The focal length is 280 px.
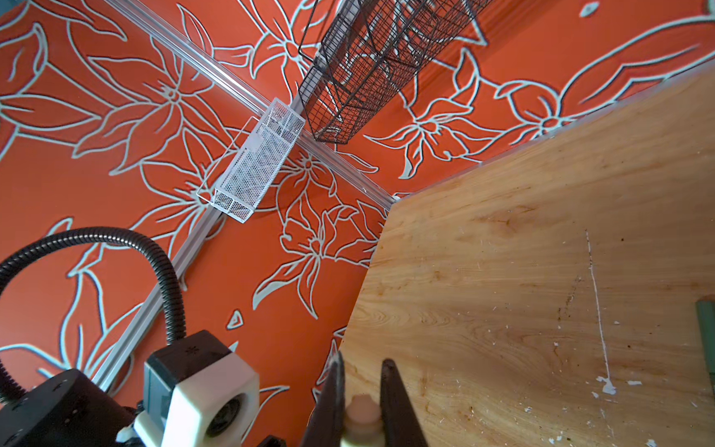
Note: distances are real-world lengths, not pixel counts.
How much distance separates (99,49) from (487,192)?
2.978 feet

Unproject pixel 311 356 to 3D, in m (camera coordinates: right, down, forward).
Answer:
(-0.120, 0.326, 0.741)

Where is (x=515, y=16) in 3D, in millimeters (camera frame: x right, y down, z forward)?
(231, -282, 391)

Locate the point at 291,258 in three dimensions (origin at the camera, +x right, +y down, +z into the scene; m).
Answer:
(-0.178, 0.088, 0.761)

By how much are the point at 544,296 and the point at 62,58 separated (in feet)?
3.28

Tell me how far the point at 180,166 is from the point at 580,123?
827 mm

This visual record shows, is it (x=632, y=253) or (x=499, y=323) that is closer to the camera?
(x=632, y=253)

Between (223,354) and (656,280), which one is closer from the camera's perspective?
(223,354)

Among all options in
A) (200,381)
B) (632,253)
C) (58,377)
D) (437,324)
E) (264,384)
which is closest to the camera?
(200,381)

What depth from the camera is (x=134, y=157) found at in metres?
0.63

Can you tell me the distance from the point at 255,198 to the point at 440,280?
1.340ft

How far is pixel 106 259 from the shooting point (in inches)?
22.81

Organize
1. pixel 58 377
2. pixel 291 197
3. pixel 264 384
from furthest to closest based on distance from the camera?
pixel 291 197
pixel 264 384
pixel 58 377

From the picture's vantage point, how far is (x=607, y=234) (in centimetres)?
33.0

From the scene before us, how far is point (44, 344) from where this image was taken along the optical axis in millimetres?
520

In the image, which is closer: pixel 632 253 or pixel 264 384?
pixel 632 253

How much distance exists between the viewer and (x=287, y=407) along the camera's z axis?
69.1 cm

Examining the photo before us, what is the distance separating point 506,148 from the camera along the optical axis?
576mm

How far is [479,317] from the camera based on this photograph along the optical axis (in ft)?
1.39

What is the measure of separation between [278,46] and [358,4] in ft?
0.81

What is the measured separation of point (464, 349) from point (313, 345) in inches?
17.64

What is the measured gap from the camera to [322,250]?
808 mm

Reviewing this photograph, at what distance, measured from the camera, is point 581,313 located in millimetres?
314
